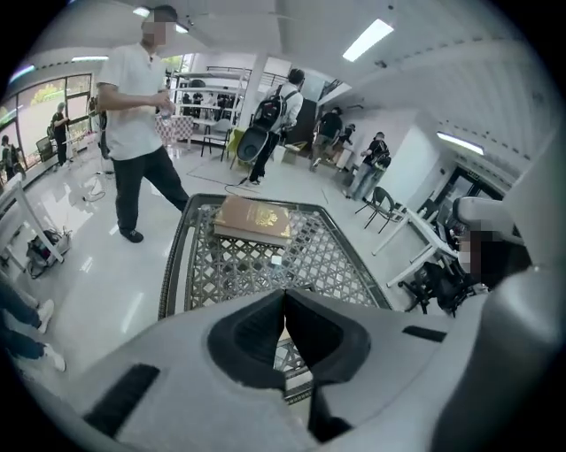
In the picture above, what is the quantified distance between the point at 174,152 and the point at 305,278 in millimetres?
3398

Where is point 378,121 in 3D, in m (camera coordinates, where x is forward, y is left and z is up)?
(2.830, -2.827, 3.079)

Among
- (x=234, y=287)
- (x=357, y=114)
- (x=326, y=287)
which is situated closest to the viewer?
(x=234, y=287)

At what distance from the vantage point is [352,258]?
0.477 m

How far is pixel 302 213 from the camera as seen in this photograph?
0.598 metres

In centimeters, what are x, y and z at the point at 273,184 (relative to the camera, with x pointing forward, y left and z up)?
(223.5, 16.7, 71.7)

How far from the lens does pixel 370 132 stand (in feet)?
10.290

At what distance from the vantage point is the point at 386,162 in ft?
7.999

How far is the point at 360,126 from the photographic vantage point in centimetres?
359.2

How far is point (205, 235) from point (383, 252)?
2.272 metres

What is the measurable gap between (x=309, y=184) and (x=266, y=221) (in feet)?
8.484

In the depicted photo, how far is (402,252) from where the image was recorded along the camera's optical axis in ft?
6.350

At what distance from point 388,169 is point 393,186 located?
1.744 ft

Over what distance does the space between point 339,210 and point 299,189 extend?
81.6cm

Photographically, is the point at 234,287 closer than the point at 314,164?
Yes

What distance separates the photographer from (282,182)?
2389mm

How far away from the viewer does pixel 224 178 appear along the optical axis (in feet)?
6.256

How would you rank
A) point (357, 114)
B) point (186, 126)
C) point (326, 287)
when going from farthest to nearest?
point (357, 114) → point (186, 126) → point (326, 287)

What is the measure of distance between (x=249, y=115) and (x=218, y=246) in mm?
3809

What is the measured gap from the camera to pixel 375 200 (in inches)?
79.69

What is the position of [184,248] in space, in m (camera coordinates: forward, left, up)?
(0.307, 0.261, -0.062)

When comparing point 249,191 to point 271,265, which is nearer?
point 271,265

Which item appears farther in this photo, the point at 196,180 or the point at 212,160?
the point at 212,160
